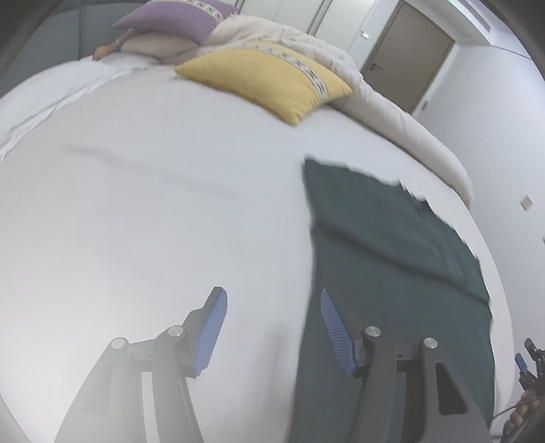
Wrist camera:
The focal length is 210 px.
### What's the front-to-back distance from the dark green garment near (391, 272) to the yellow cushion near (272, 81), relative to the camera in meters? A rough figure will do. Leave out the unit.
0.18

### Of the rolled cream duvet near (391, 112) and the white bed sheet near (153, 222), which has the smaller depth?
white bed sheet

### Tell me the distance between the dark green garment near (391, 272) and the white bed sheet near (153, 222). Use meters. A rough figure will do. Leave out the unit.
0.27

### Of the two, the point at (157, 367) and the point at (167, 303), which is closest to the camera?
point at (157, 367)

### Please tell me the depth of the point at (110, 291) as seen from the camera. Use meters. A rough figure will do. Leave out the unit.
0.12

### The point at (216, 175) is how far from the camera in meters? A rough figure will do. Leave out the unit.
0.23

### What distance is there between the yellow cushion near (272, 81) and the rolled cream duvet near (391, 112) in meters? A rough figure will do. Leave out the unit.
0.50

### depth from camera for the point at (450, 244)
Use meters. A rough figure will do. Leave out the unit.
0.34

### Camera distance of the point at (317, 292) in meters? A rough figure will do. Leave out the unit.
0.18

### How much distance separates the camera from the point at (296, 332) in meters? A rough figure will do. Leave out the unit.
0.15

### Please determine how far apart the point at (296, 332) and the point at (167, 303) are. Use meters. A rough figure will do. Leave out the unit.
0.10

